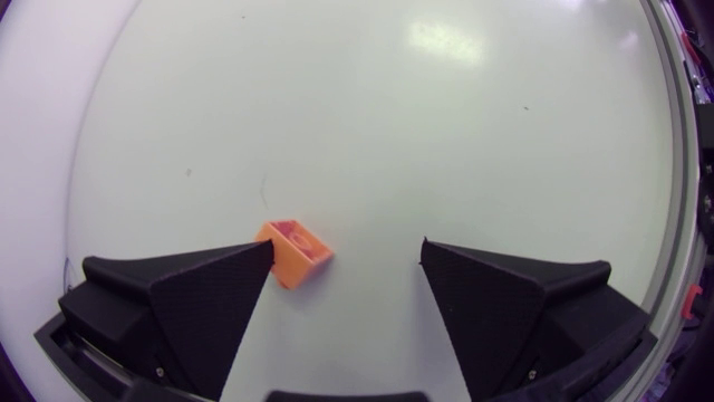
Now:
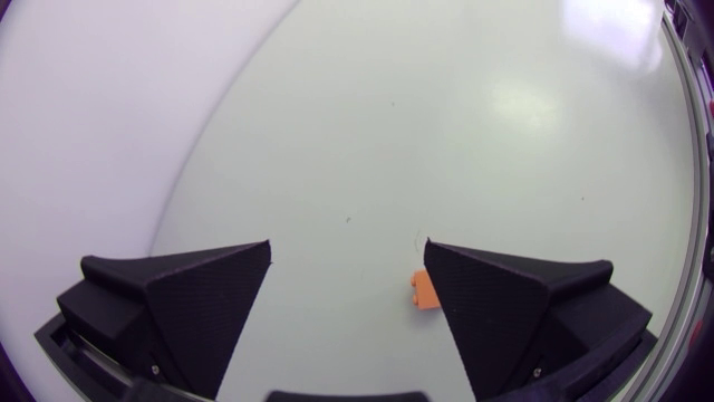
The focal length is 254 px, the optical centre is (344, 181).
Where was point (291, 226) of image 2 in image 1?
[143, 191]
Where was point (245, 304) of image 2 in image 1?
on the gripper
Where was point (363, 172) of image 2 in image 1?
[201, 107]
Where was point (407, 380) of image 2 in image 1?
[295, 379]
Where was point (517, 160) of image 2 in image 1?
[407, 56]
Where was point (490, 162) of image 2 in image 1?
[363, 63]
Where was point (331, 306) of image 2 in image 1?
hidden
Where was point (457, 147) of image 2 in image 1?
[315, 51]
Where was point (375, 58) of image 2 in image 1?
out of view
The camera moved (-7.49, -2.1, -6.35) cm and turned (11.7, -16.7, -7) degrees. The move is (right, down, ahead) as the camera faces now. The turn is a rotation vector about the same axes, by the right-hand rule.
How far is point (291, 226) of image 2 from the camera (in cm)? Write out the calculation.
Same point in image 1: (143, 191)
Lens distortion: too large to triangulate
Depth by eye ~ 30.3 cm
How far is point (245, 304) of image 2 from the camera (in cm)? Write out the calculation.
Same point in image 1: it moves with the camera, so can't triangulate
Depth by eye ~ 8.3 cm
